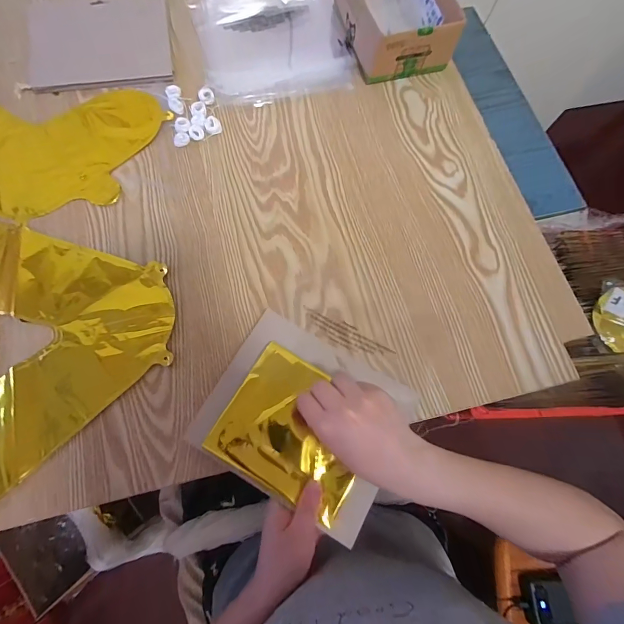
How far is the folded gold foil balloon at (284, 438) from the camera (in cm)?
37.0
